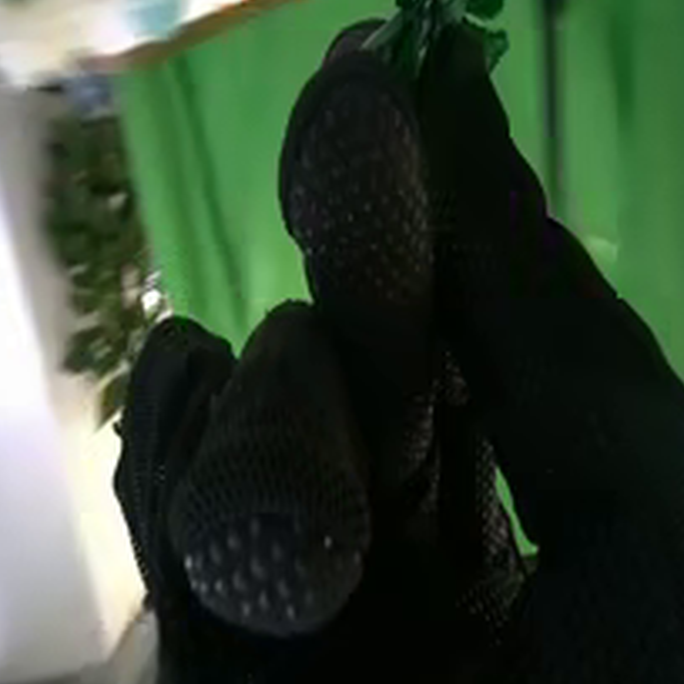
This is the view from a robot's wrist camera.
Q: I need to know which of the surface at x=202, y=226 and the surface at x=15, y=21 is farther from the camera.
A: the surface at x=202, y=226
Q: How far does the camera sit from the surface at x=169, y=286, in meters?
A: 1.41 m
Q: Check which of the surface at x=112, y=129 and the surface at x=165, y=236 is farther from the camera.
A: the surface at x=112, y=129
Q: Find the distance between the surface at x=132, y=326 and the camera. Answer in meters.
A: 2.94 m
